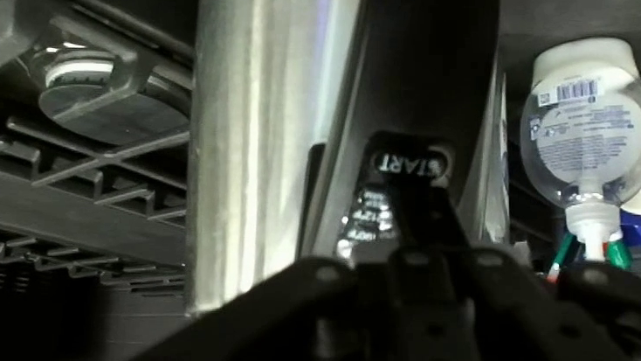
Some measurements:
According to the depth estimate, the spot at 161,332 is 1040 mm from the camera.
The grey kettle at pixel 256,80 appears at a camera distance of 277 mm.
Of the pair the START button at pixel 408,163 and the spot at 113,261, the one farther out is the spot at 113,261.
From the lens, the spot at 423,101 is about 170 mm away.
